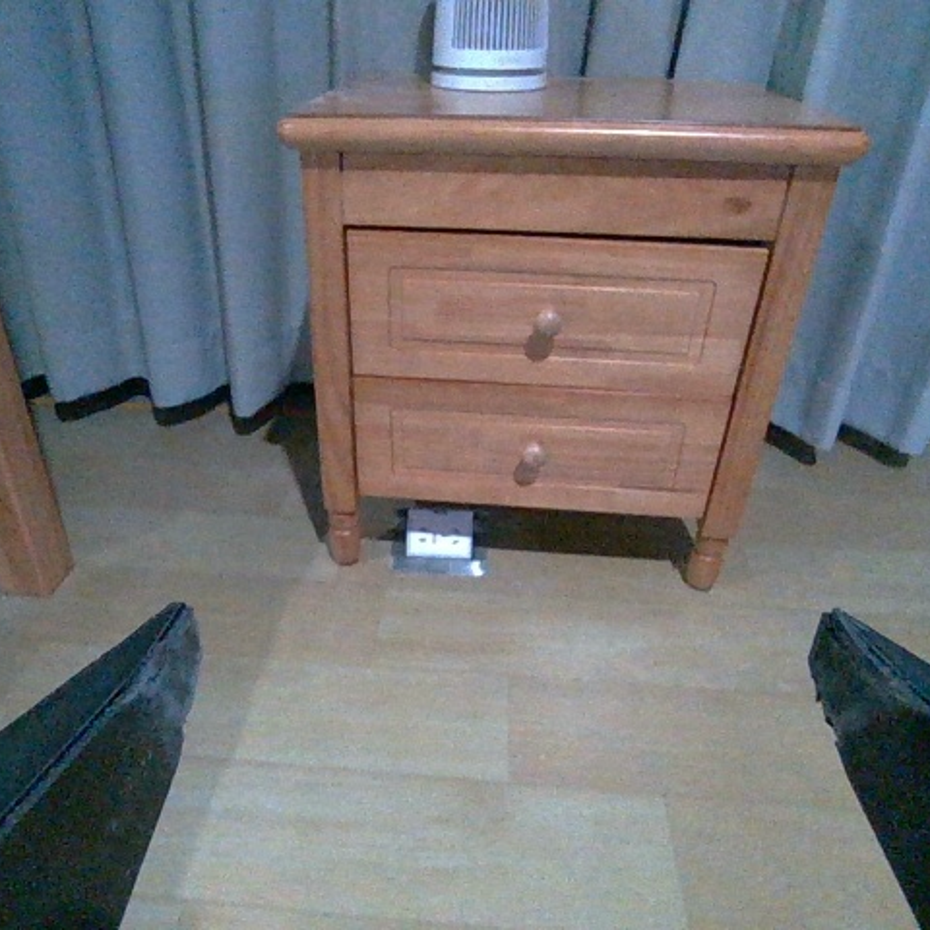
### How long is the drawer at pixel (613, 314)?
354 mm

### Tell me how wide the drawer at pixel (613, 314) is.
132 mm

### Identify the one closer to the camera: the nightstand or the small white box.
the nightstand

